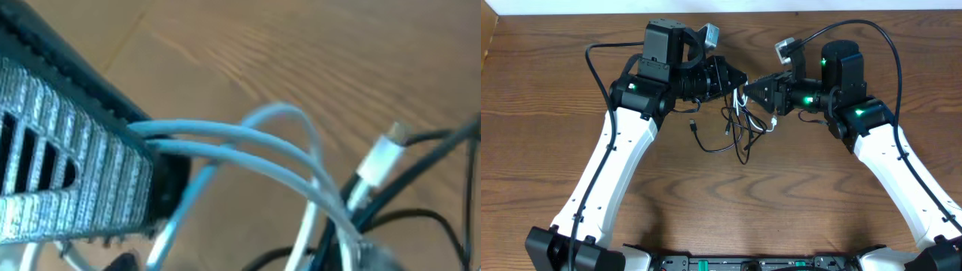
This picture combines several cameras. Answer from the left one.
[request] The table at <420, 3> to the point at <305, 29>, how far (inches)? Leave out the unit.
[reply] 5.5
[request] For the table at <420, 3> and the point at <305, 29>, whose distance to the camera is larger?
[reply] point at <305, 29>
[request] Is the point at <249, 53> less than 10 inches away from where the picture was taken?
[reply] Nope
